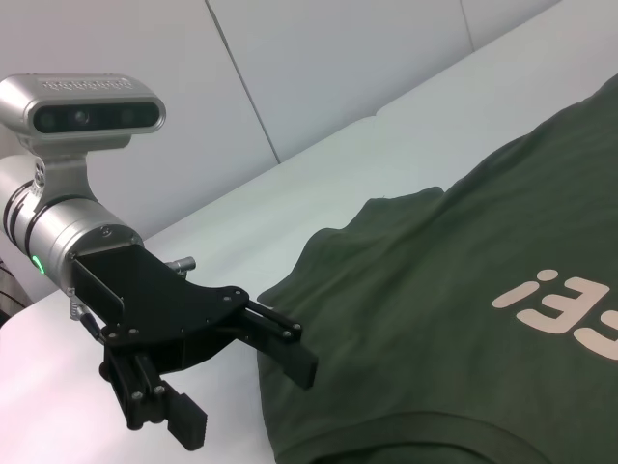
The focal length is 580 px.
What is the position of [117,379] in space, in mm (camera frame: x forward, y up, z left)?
(276, -68, 92)

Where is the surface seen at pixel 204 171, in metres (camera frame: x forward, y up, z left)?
(0.853, 0.091, 0.161)

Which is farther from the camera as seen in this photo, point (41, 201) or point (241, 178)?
point (241, 178)

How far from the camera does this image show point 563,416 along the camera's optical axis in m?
0.29

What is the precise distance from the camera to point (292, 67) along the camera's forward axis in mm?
865

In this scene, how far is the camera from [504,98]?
2.416 ft

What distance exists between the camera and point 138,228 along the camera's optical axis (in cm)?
83.1

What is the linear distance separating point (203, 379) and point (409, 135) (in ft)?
1.43

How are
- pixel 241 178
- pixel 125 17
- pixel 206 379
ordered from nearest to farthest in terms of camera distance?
pixel 206 379
pixel 125 17
pixel 241 178

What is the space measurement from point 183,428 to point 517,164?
1.366ft

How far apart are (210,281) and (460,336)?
318mm

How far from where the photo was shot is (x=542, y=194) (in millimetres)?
491

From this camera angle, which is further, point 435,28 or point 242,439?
point 435,28

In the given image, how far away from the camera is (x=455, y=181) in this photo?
59.1 centimetres

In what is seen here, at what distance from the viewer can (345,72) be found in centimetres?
90.2

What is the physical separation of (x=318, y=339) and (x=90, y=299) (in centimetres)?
17.1

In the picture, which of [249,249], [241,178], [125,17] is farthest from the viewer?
[241,178]

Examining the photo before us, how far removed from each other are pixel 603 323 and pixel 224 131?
62.5 cm

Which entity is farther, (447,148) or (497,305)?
(447,148)

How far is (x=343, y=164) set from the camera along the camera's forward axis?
2.515ft

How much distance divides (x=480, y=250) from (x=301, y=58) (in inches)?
20.37

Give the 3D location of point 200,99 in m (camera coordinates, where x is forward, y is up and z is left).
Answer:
(0.823, 0.189, 0.160)

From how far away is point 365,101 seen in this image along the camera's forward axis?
93.0 centimetres
